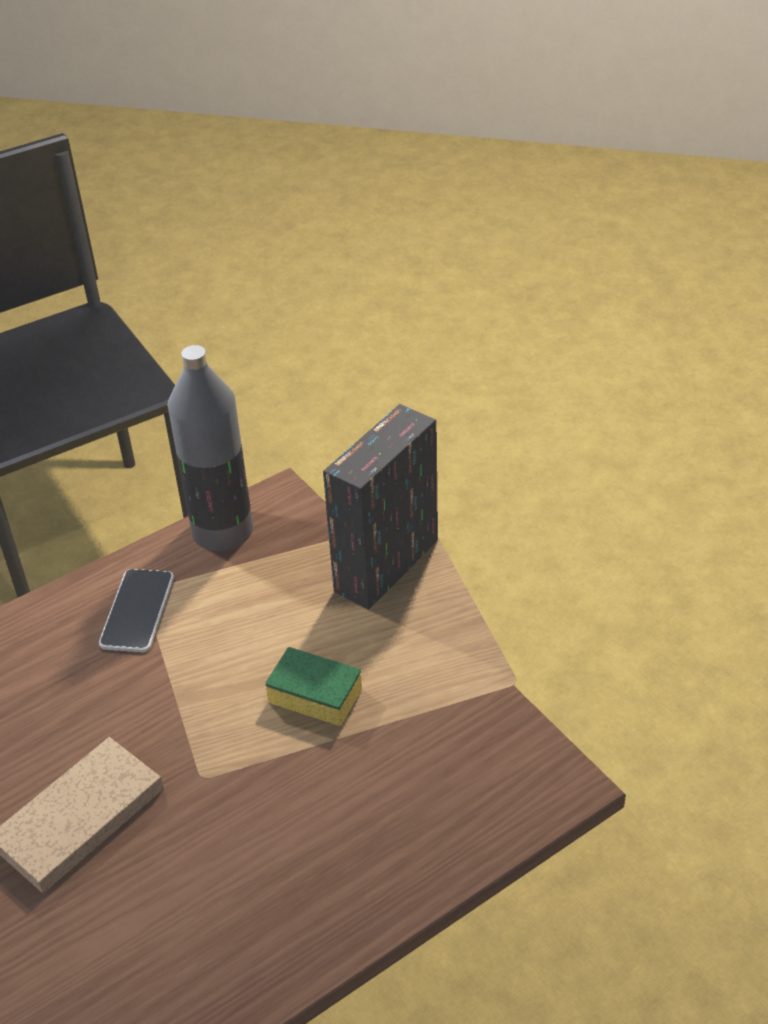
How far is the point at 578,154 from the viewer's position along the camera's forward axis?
4241 mm

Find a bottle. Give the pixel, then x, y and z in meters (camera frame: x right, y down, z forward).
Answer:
(210, 455), at (-0.228, -0.074, 1.773)

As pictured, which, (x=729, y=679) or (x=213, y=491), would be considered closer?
(x=213, y=491)

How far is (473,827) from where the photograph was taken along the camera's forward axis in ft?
5.08

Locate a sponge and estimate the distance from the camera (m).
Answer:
[314, 686], 1.658 m

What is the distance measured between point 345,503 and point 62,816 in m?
0.50

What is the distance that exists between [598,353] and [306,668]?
2.01 meters

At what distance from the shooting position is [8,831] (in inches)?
60.53

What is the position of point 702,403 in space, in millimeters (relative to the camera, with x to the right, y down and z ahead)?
(782, -266, 3320)

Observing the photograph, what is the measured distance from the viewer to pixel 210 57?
4.38 meters

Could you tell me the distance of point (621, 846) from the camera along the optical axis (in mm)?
2417

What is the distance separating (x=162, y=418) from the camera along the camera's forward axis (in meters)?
3.35

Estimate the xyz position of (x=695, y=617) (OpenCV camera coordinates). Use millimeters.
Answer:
(647, 219, 2809)

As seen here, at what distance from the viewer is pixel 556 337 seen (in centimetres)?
354.0

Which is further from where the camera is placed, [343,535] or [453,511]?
[453,511]

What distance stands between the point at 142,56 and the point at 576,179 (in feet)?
4.91

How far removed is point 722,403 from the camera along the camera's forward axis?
331.7 cm

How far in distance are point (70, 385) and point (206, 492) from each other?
99.9 cm

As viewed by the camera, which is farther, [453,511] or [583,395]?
[583,395]
